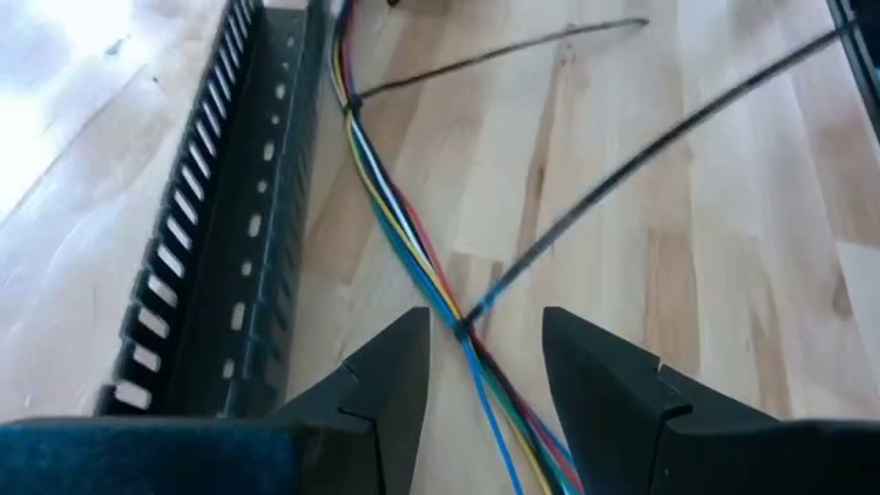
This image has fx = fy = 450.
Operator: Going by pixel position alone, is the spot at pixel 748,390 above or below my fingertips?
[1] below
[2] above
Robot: [1] below
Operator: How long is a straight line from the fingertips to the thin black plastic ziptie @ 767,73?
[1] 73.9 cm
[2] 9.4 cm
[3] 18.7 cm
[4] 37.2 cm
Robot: [4] 37.2 cm
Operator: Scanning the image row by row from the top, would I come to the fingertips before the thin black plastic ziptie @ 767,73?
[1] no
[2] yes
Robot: [1] no
